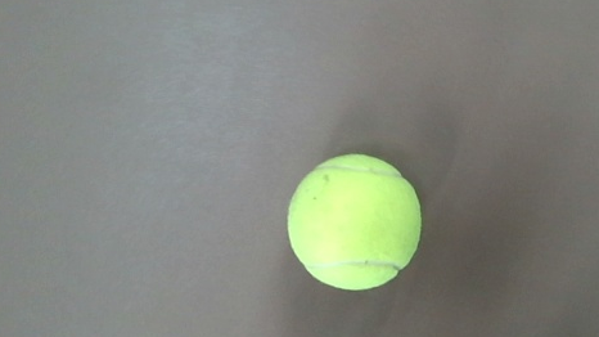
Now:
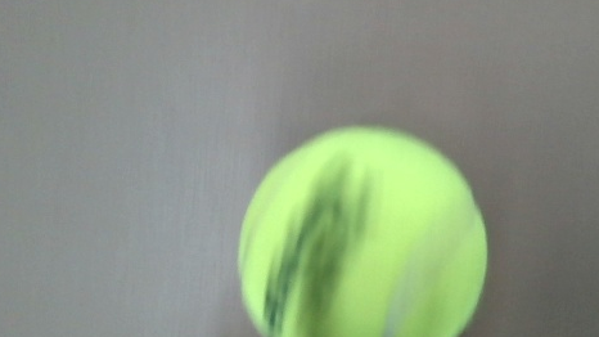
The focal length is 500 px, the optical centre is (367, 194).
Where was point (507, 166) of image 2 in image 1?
[518, 25]
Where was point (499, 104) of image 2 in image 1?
out of view
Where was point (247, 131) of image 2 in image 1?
out of view
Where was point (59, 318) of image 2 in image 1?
[238, 31]
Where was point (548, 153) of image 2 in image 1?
[543, 25]
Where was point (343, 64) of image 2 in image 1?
out of view
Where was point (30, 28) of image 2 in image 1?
out of view
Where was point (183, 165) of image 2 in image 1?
out of view
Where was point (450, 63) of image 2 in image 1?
out of view
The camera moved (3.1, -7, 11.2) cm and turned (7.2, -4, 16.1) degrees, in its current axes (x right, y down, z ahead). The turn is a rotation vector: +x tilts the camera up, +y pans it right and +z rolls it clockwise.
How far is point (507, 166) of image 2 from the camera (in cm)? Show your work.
Match in image 1: (518, 25)
Lens distortion: small
Corrected for the turn = (518, 25) rotated by (-7.2, 4, -16.1) degrees = (506, 50)
Shift in y = 50 - 166 = -116 px
Pixels from centre = 50 - 194 = -144 px
Depth = (focal length * move down - pixels from centre * move ahead) / shift = (500 * (-7) - (-144) * 11.2) / (-116) = (-3500 - (-1612.8)) / (-116) = -1887.2 / (-116) = 16.3 cm
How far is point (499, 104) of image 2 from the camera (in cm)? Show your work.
Match in image 1: out of view, so can't triangulate
Estimated depth: about 16.0 cm
